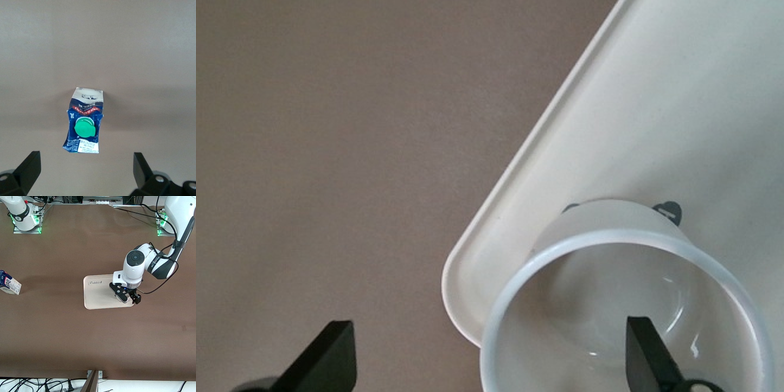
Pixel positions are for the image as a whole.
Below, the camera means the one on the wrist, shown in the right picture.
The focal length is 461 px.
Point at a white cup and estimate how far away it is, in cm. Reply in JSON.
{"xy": [614, 276], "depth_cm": 22.8}
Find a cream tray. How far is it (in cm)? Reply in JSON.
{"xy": [757, 81], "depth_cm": 21.7}
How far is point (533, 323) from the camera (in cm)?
21.7
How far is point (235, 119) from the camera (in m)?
0.26
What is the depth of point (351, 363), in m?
0.15
